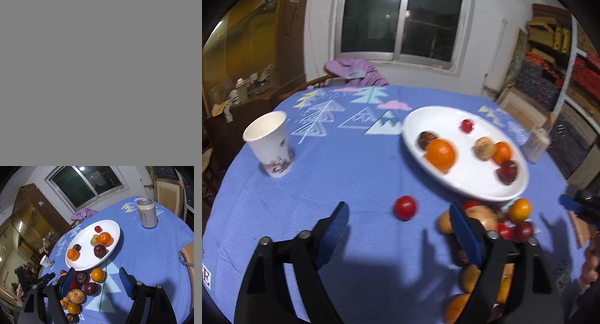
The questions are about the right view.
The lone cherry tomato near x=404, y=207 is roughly 3cm across.
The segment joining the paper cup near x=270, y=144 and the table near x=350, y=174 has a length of 13cm.
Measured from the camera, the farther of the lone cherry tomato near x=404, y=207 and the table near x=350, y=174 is the table.
